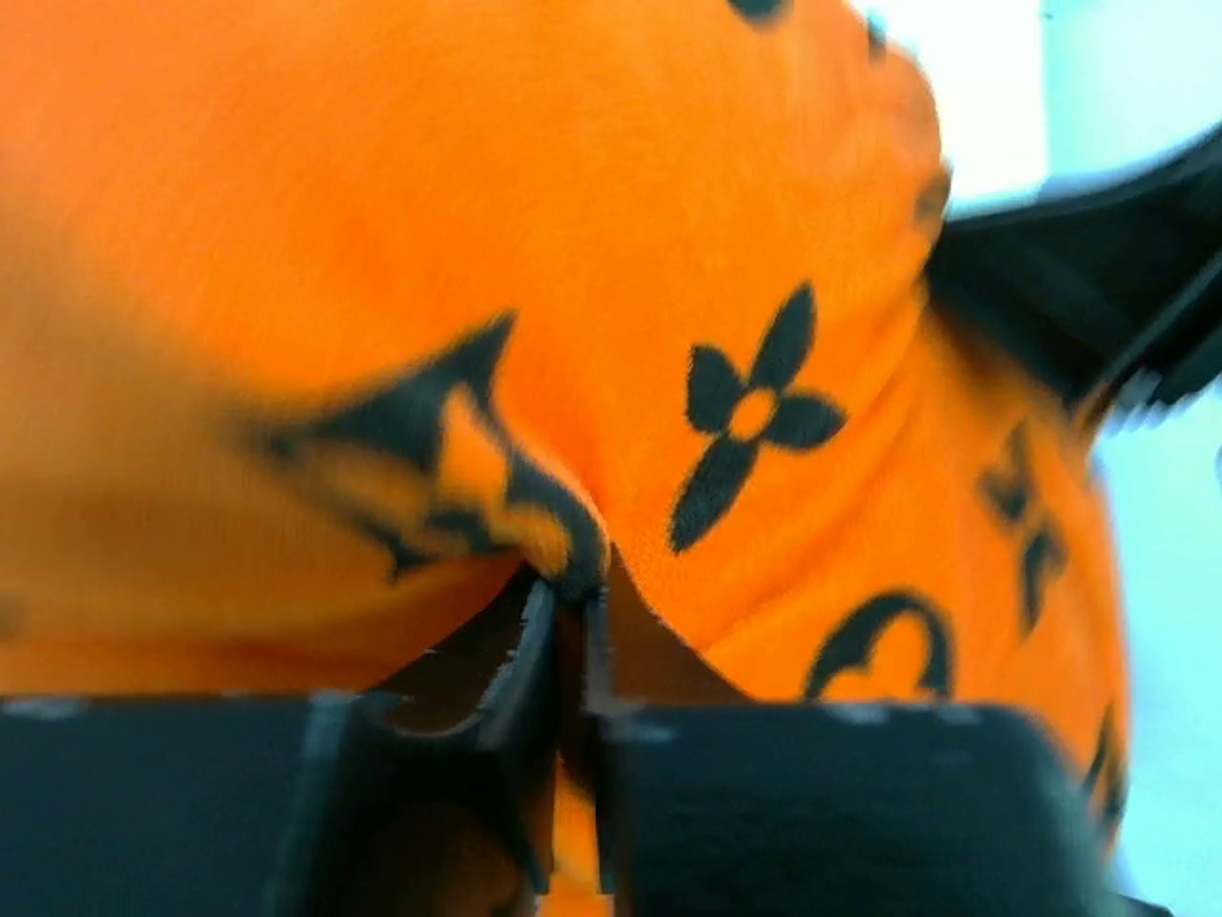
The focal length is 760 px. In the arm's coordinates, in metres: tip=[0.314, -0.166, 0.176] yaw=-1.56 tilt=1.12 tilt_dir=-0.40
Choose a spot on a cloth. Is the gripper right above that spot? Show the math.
Cloth: at (396, 300)
Spot straight below the gripper: (575, 553)
Error right in the picture ≈ -0.041 m
Error up in the picture ≈ 0.042 m
Picture right, in the arm's axes = (cos(yaw), sin(yaw)) = (cos(-1.56), sin(-1.56)) = (0.011, -1.000)
Picture up, in the arm's axes = (-sin(yaw), cos(yaw)) = (1.000, 0.011)
Move = error right × picture right + error up × picture up = -0.041 × (0.011, -1.000) + 0.042 × (1.000, 0.011) = (0.042, 0.041) m
Goal = tip + move = (0.314, -0.166) + (0.042, 0.041) = (0.356, -0.125) m
Distance to move = √(0.042² + 0.041²) = 0.059 m
Lined up (within 0.02 m)? 0.059 ≥ 0.02, so no
